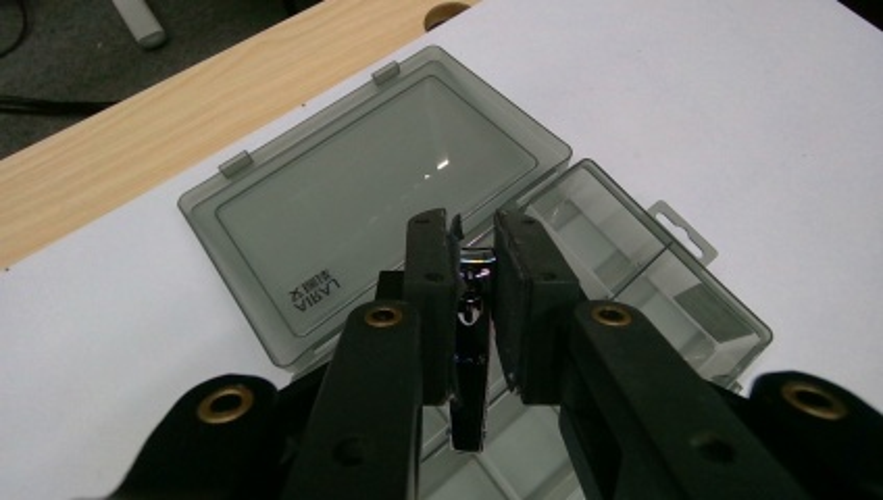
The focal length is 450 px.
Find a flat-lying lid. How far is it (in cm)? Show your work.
Pixel: (421, 144)
Opposite edges: (232, 289), (494, 90)
Apparent size = √((494 - 232)² + (289 - 90)²) = 329 px
True size ≈ 20.0 cm
Distance = focal length × true size / apparent size = 450 × 20.0 / 329 = 27.4 cm
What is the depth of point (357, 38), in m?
0.35
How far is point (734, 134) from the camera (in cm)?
31.0
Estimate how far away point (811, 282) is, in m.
0.27
